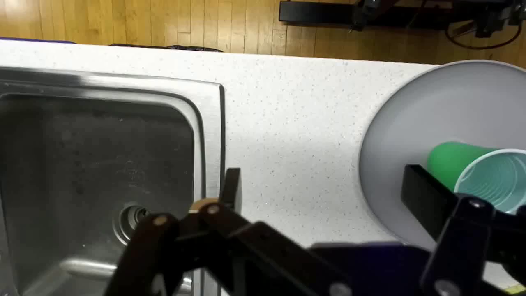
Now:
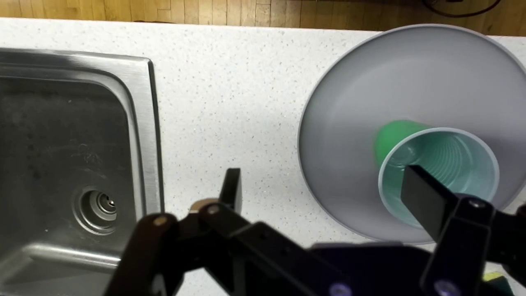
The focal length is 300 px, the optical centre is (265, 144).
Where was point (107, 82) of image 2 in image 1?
[178, 104]
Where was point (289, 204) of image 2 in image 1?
[343, 218]
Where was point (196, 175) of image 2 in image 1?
[257, 190]
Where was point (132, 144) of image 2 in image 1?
[197, 161]
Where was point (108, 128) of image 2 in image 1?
[157, 146]
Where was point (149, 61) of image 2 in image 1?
[221, 85]
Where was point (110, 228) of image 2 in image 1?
hidden
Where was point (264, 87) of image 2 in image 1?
[327, 111]
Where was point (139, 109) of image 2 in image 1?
[208, 129]
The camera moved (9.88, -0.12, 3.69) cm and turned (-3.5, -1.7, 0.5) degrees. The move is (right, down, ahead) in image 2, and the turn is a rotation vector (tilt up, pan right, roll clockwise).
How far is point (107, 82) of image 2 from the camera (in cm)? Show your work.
Match in image 1: (178, 104)
Lens distortion: small
Corrected for the turn = (178, 104) rotated by (3.5, 1.7, -0.5) degrees = (186, 86)
Parallax in x = 186 - 107 = 79 px
Pixels from centre = 186 - 265 = -79 px
Depth = (focal length · move right - pixels from centre · move ahead) / parallax = (300 · 9.88 - (-79) · 3.69) / 79 = (2964 - (-291.51)) / 79 = 3255.51 / 79 = 41.2 cm
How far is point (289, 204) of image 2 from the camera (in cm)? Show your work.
Match in image 1: (343, 218)
Lens distortion: small
Corrected for the turn = (343, 218) rotated by (3.5, 1.7, -0.5) degrees = (352, 199)
Parallax in x = 352 - 289 = 63 px
Pixels from centre = 352 - 265 = 87 px
Depth = (focal length · move right - pixels from centre · move ahead) / parallax = (300 · 9.88 - 87 · 3.69) / 63 = (2964 - 321.03) / 63 = 2642.97 / 63 = 42.0 cm
